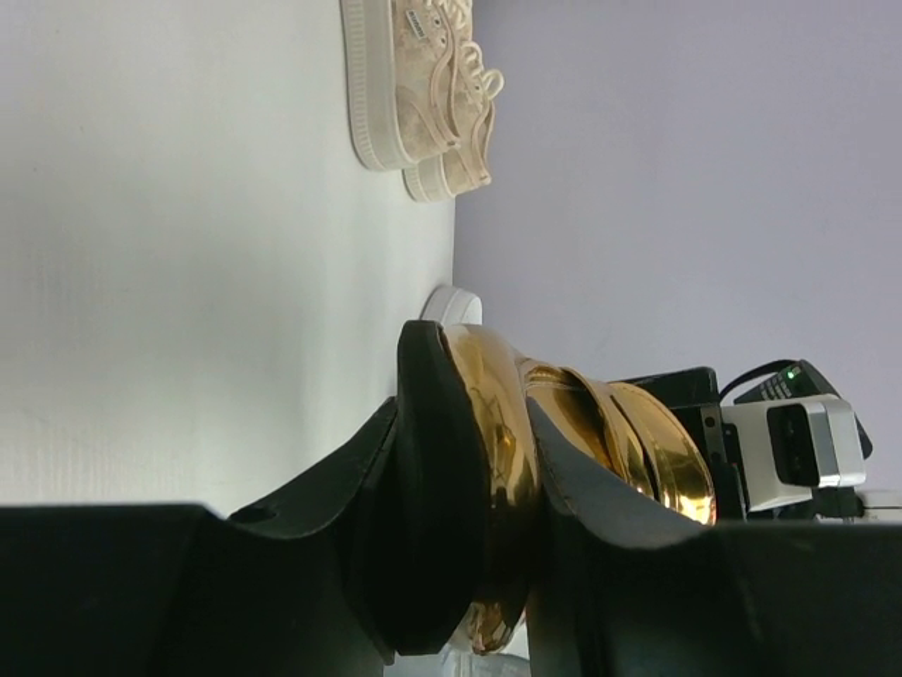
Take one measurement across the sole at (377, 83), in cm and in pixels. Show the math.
Actual span ≈ 4.2 cm
Endpoints: (348, 88), (394, 81)
Span in the image = √((394 − 348)² + (88 − 81)²) = 47 px
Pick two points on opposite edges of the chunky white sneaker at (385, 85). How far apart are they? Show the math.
Actual span ≈ 9.8 cm
Endpoints: (348, 85), (454, 85)
Span in the image = 454 − 348 = 106 px
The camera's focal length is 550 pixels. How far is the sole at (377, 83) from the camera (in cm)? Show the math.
Distance from the camera = focal length × actual span / span in the image = 550 × 4.2 / 47 = 49.1 cm
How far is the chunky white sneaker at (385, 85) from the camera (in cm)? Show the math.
Distance from the camera = focal length × actual span / span in the image = 550 × 9.8 / 106 = 50.8 cm
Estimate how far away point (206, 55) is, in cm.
32.8
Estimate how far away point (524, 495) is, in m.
0.108
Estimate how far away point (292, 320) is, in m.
0.432
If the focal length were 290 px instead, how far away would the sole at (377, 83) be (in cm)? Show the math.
Distance from the camera = focal length × actual span / span in the image = 290 × 4.2 / 47 = 25.9 cm
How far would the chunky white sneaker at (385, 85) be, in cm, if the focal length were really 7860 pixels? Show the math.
Distance from the camera = focal length × actual span / span in the image = 7860 × 9.8 / 106 = 726.7 cm
